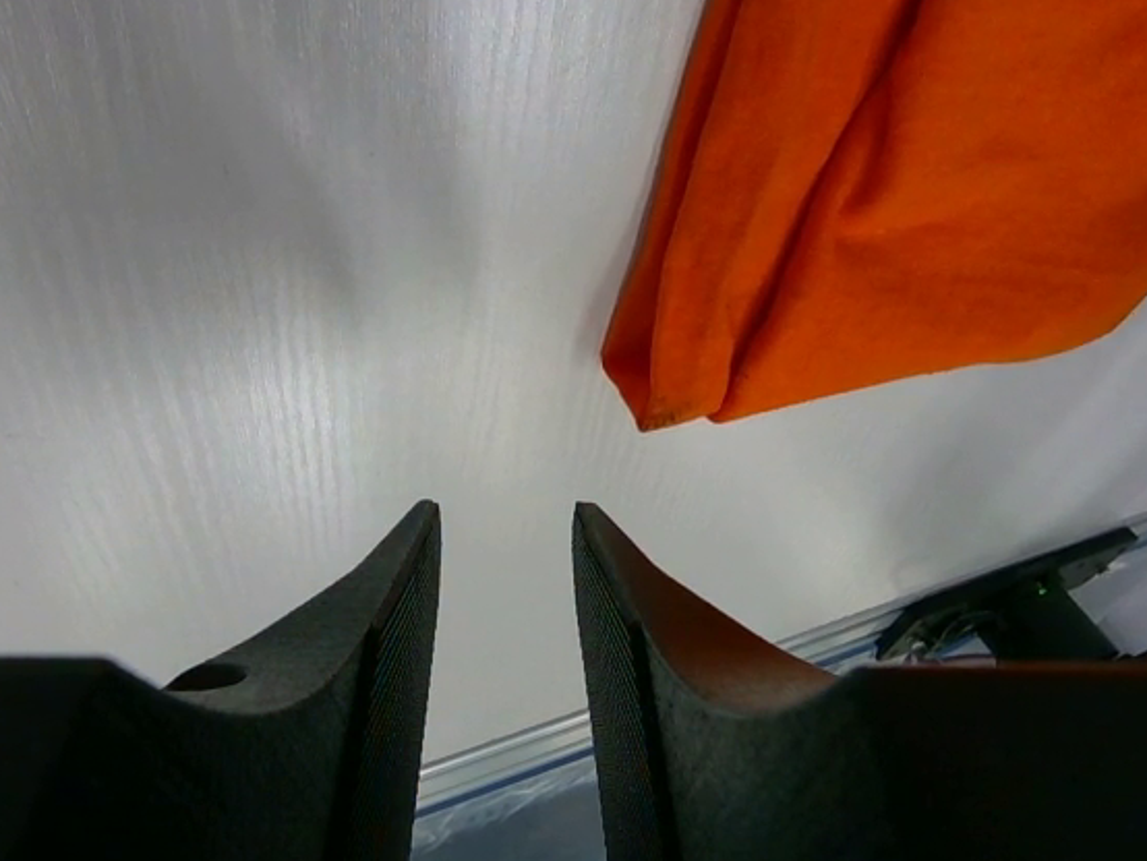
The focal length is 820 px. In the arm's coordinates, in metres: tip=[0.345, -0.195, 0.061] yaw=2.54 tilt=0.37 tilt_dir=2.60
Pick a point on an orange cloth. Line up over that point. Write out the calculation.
Orange cloth: pixel (922, 164)
Going straight down, the gripper lands at: (423, 343)
Gap right in the image ≈ 0.105 m
Gap up in the image ≈ 0.033 m
Image right, in the arm's axes = (cos(yaw), sin(yaw)) = (cos(2.54), sin(2.54)) = (-0.824, 0.566)
Image up, in the arm's axes = (-sin(yaw), cos(yaw)) = (-0.566, -0.824)
Move = gap right × image right + gap up × image up = 0.105 × (-0.824, 0.566) + 0.033 × (-0.566, -0.824) = (-0.105, 0.032) m
Target = tip + move = (0.345, -0.195) + (-0.105, 0.032) = (0.240, -0.163) m
Length of the move = √((-0.105)² + 0.032²) = 0.110 m
Already lined up (within 0.02 m)? 0.110 ≥ 0.02, so no
